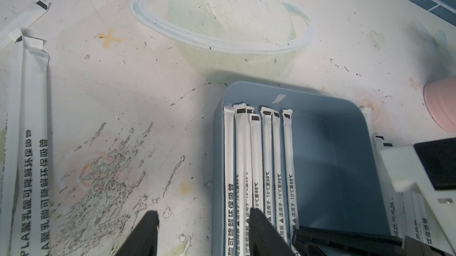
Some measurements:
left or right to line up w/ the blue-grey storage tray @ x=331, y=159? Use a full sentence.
The side of the gripper that the blue-grey storage tray @ x=331, y=159 is on is the right.

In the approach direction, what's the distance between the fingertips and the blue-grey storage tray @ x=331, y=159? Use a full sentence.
Ignoring sideways offset, the blue-grey storage tray @ x=331, y=159 is ahead of the fingertips along the tool axis by 0.124 m.

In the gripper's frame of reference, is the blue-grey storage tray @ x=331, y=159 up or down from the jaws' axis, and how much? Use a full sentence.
The up/down offset of the blue-grey storage tray @ x=331, y=159 from the tool axis, in gripper coordinates, is 0.078 m down.

